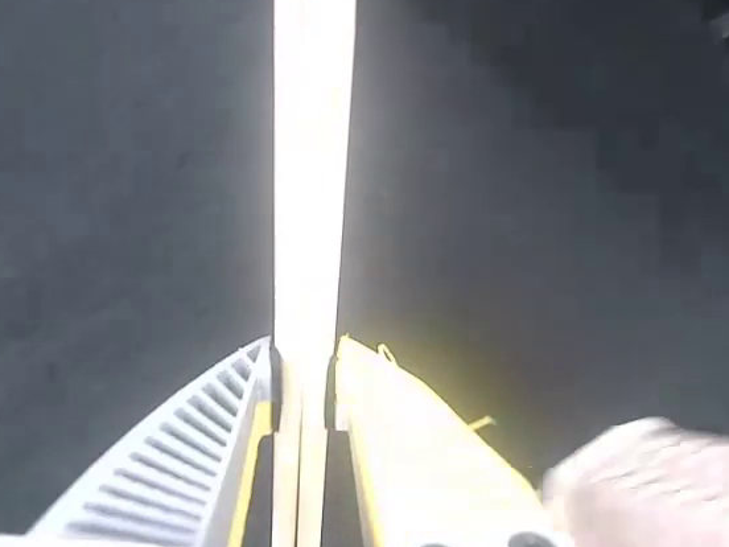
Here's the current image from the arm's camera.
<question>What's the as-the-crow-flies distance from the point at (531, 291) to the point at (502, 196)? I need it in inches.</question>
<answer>2</answer>
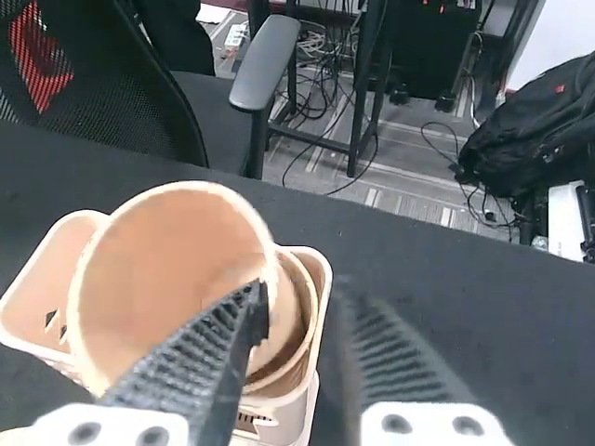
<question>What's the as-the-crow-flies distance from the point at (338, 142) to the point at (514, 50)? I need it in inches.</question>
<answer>25</answer>
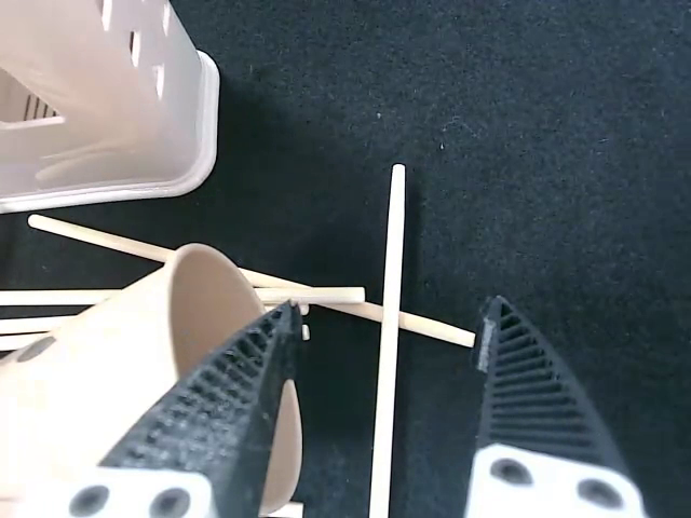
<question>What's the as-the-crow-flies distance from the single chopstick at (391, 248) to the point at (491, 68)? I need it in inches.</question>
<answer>3</answer>
